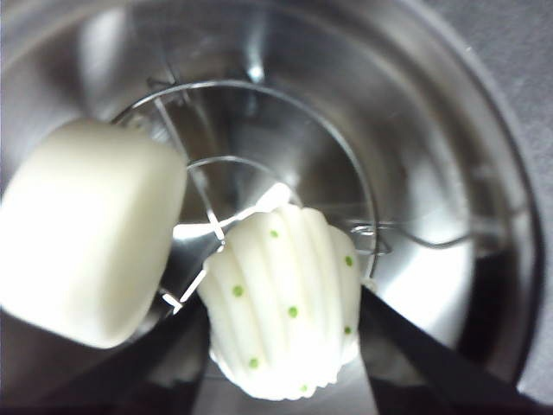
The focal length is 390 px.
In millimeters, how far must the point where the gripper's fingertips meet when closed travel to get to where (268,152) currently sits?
101

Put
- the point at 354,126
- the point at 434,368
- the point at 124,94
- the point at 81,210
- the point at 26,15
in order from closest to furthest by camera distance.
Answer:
the point at 434,368 < the point at 81,210 < the point at 26,15 < the point at 124,94 < the point at 354,126

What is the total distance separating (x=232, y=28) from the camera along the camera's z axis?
7.67 inches

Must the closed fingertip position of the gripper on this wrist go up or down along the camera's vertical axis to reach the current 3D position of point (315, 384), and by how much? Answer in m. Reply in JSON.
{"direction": "down", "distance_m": 0.020}

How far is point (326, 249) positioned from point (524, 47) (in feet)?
0.564

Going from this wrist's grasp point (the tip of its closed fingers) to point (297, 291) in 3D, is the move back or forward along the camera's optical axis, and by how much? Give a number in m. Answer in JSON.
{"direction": "back", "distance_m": 0.023}

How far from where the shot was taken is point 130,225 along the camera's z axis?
10.2 centimetres

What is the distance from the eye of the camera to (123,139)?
0.106 metres

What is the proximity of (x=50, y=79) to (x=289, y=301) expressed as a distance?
0.448 feet

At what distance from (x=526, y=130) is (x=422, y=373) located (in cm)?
18.3

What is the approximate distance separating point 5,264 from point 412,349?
0.100m

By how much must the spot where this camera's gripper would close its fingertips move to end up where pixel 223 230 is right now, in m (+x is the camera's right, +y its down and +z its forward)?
(-0.029, -0.018, 0.057)

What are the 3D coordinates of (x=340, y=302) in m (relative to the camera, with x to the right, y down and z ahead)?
(0.015, 0.026, 0.106)

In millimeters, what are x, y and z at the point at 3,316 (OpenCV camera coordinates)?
(-124, 49, 173)

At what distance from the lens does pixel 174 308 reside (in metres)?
0.175

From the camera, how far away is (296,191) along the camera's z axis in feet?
0.703

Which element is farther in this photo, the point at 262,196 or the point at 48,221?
the point at 262,196

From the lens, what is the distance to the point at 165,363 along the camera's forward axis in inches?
3.27

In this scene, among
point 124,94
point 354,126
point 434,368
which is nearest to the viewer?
point 434,368

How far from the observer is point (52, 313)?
10.2cm

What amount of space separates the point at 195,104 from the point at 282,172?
0.059 meters

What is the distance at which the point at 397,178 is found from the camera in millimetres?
226

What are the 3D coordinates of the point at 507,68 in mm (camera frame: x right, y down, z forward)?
(116, -71, 202)

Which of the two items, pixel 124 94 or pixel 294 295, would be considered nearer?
pixel 294 295

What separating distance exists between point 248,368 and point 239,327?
1.1 cm

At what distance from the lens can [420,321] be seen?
8.08 inches

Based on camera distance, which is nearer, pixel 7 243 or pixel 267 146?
pixel 7 243
